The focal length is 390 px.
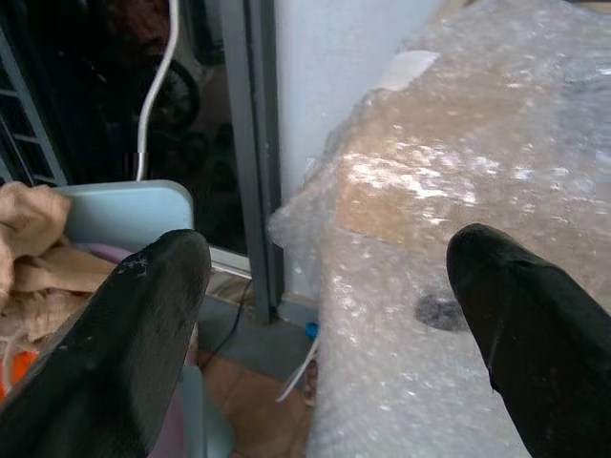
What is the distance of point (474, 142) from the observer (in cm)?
15.2

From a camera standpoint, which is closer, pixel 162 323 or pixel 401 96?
pixel 162 323

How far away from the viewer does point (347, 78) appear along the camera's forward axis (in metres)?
0.724

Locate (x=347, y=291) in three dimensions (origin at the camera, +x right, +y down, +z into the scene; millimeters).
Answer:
(21, 34, 213)

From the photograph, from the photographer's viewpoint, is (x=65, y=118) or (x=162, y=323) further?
(x=65, y=118)

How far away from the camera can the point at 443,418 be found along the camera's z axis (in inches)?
8.30

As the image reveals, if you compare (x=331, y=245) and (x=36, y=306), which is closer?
(x=331, y=245)

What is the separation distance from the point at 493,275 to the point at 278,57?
76.5 centimetres

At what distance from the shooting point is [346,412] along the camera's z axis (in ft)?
0.843

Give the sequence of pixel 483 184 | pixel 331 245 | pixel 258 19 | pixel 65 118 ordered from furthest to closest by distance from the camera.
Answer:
1. pixel 65 118
2. pixel 258 19
3. pixel 331 245
4. pixel 483 184

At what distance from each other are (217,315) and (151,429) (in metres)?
1.108

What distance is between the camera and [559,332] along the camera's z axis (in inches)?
2.45

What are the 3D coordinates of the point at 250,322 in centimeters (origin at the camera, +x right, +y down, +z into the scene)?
(-17.4, 26.8, 112.3)

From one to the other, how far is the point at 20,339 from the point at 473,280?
431 mm

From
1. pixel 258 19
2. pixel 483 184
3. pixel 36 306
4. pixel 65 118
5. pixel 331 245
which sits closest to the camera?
pixel 483 184

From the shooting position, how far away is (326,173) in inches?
7.53

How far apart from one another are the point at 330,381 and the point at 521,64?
8.16 inches

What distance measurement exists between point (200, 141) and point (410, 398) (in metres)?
0.889

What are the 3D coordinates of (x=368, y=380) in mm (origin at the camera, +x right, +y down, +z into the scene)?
(35, 90, 231)

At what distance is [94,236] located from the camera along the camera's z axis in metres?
0.508

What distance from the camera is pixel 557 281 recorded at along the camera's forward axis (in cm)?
7.0

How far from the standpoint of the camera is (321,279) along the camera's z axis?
224mm

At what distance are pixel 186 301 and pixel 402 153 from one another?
0.117 metres
